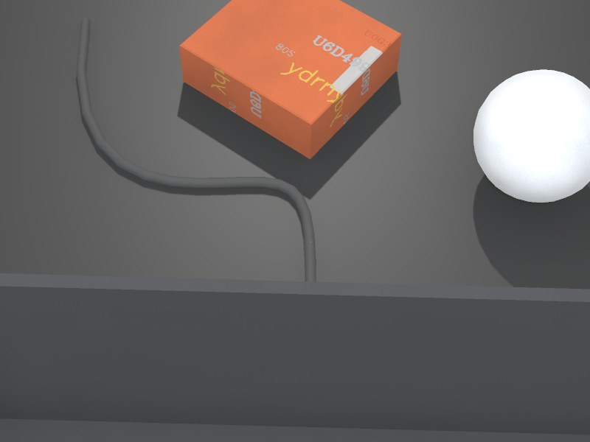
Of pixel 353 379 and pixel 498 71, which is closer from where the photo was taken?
pixel 353 379

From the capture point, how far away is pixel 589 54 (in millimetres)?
628

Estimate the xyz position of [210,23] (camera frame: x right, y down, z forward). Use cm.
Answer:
(-4.6, -10.8, 59.6)

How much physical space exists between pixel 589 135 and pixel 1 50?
33.0cm

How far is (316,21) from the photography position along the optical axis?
598mm

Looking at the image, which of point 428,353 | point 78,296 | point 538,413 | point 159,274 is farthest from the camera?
point 159,274

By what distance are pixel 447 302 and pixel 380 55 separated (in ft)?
0.728

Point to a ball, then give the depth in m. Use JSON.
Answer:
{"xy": [535, 135], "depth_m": 0.518}

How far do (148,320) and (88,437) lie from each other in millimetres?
101

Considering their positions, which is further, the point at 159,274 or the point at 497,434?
the point at 159,274

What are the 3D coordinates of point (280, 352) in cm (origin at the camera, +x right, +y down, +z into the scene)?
(-0.6, 5.2, 43.3)

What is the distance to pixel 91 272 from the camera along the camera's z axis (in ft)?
1.774

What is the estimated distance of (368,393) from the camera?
0.462m

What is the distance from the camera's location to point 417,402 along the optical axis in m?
0.468

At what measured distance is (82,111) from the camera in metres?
0.594

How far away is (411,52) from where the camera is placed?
0.627 metres

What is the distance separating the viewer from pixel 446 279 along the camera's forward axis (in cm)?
54.1

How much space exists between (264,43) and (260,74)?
2.3 centimetres
